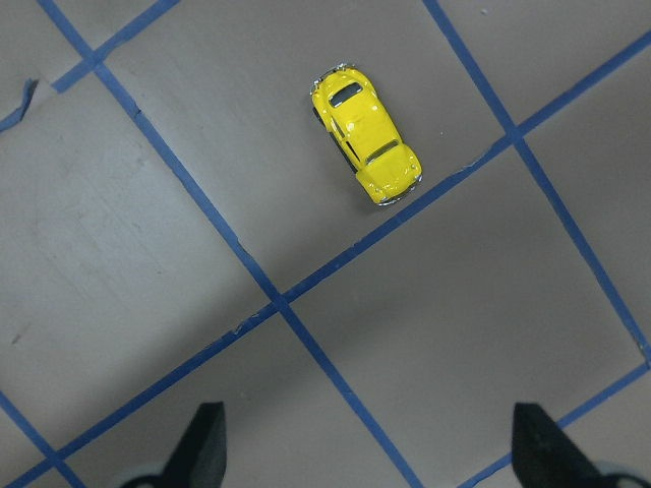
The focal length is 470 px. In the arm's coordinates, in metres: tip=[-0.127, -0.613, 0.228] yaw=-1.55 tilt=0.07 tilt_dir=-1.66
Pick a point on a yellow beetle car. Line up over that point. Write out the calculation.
Yellow beetle car: at (385, 165)
Where the gripper would land: (324, 279)
Error right in the picture ≈ 0.046 m
Error up in the picture ≈ 0.093 m
Picture right, in the arm's axes = (cos(yaw), sin(yaw)) = (cos(-1.55), sin(-1.55)) = (0.021, -1.000)
Picture up, in the arm's axes = (-sin(yaw), cos(yaw)) = (1.000, 0.021)
Move = error right · picture right + error up · picture up = 0.046 · (0.021, -1.000) + 0.093 · (1.000, 0.021) = (0.094, -0.044) m
New position = tip + move = (-0.127, -0.613) + (0.094, -0.044) = (-0.033, -0.657) m
Length of the move = √(0.094² + (-0.044)²) = 0.104 m
Already lined up (within 0.02 m)? 0.104 ≥ 0.02, so no
